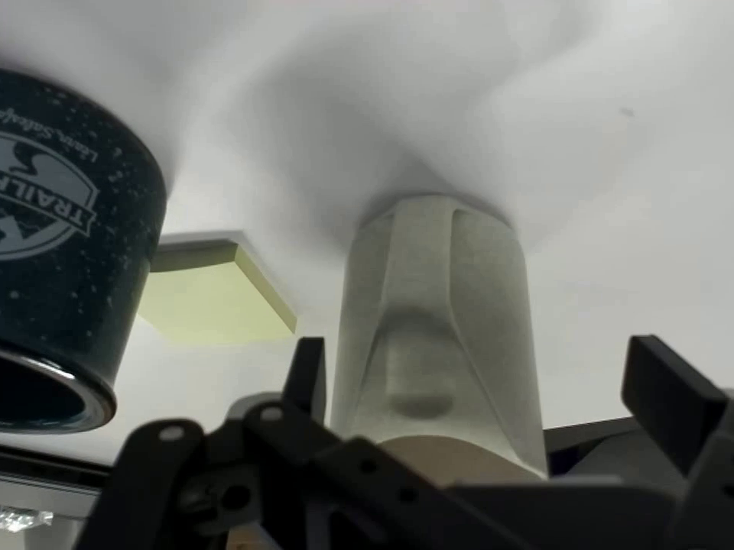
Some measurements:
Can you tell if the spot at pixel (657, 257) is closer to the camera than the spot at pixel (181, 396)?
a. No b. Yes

b

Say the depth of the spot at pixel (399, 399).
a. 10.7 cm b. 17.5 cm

b

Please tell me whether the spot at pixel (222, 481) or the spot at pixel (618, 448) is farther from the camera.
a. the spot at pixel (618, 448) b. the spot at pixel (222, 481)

a

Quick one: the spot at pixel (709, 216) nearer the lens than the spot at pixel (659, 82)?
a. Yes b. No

b

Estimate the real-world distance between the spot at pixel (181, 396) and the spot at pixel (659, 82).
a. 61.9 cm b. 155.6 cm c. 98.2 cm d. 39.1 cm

d

